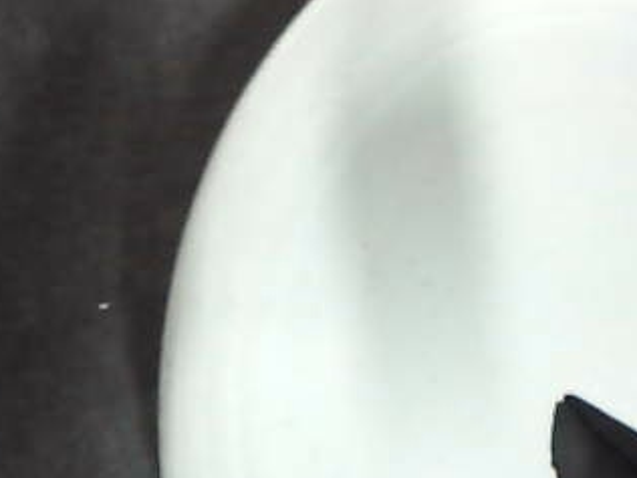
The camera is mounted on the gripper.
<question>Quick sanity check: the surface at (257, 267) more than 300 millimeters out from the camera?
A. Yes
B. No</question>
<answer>B.</answer>
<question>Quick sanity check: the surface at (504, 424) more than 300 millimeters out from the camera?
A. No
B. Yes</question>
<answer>A.</answer>
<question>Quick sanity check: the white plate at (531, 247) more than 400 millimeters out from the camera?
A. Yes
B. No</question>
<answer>B.</answer>
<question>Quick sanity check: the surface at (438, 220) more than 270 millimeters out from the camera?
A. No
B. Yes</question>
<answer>A.</answer>
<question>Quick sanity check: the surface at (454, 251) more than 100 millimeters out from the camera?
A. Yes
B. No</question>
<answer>A.</answer>
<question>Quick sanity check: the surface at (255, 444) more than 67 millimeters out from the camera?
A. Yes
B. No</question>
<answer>A.</answer>
